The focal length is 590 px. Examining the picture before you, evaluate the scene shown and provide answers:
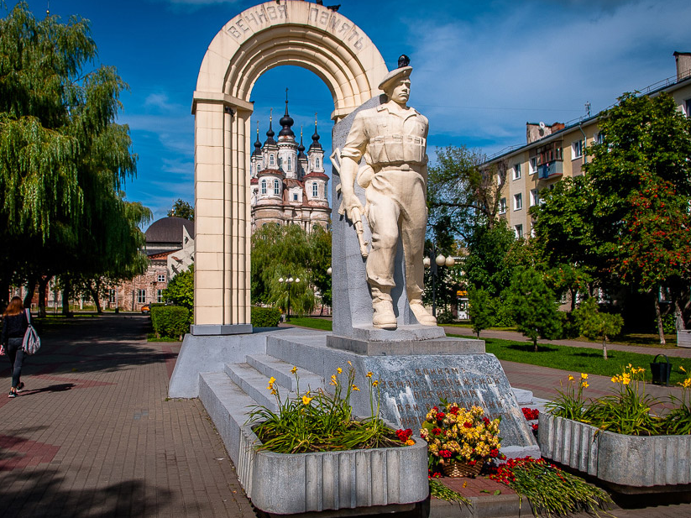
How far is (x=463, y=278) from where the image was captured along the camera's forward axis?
38.6 m

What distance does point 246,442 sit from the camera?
4.16 meters

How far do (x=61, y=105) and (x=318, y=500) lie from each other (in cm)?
1772

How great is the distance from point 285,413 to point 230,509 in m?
0.92

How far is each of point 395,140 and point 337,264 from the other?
1.91m

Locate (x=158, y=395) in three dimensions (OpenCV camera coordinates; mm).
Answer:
(-3131, 2289, 9893)

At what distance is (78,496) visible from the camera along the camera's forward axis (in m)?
4.72

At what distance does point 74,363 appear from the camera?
49.0 feet

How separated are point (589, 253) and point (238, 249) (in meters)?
21.1

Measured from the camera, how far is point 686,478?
408 centimetres

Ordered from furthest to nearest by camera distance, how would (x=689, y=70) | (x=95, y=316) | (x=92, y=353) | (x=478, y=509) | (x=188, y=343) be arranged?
(x=95, y=316), (x=689, y=70), (x=92, y=353), (x=188, y=343), (x=478, y=509)

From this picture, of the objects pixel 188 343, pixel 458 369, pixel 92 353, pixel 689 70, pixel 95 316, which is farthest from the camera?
pixel 95 316

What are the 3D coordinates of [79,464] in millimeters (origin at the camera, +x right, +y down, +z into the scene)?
(-2548, 1970, 5672)

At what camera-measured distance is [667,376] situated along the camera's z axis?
34.6 feet

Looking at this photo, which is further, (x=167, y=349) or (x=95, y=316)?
(x=95, y=316)

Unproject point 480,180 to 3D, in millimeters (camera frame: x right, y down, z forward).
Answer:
(8708, -5081, 37851)

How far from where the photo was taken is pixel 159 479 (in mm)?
5200

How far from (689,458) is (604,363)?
1157cm

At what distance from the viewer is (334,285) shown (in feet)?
25.4

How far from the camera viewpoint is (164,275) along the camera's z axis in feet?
259

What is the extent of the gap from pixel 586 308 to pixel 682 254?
17.5 ft

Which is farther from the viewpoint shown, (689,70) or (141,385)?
(689,70)
